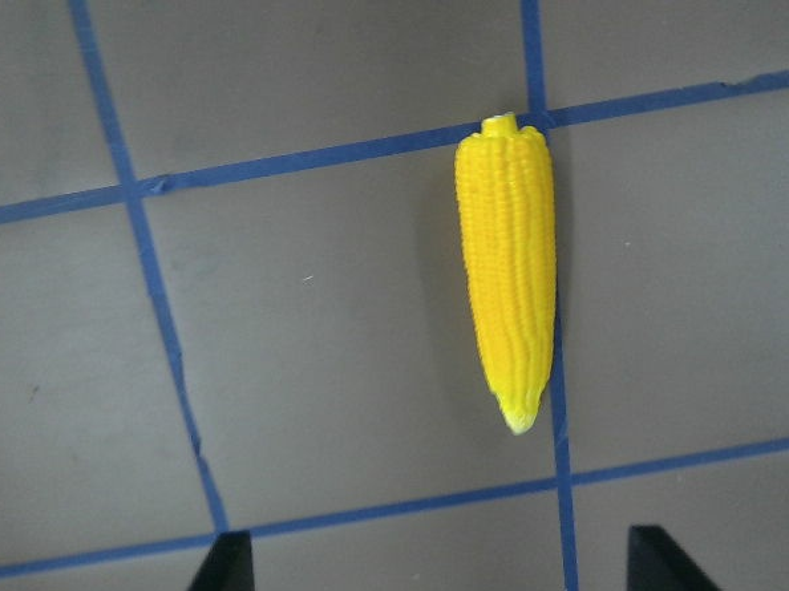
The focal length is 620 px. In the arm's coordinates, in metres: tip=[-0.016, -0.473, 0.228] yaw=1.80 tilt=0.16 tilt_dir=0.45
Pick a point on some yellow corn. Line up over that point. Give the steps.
Yellow corn: pixel (504, 173)
Where the gripper would land: (398, 319)
Offset right in the image ≈ 0.052 m
Offset up in the image ≈ 0.088 m
Image right, in the arm's axes = (cos(yaw), sin(yaw)) = (cos(1.80), sin(1.80)) = (-0.227, 0.974)
Image up, in the arm's axes = (-sin(yaw), cos(yaw)) = (-0.974, -0.227)
Move = offset right * image right + offset up * image up = 0.052 * (-0.227, 0.974) + 0.088 * (-0.974, -0.227) = (-0.098, 0.031) m
New position = tip + move = (-0.016, -0.473) + (-0.098, 0.031) = (-0.114, -0.442) m
Distance to move = sqrt((-0.098)^2 + 0.031^2) = 0.103 m
Already lined up (within 0.02 m)? 0.103 >= 0.02, so no
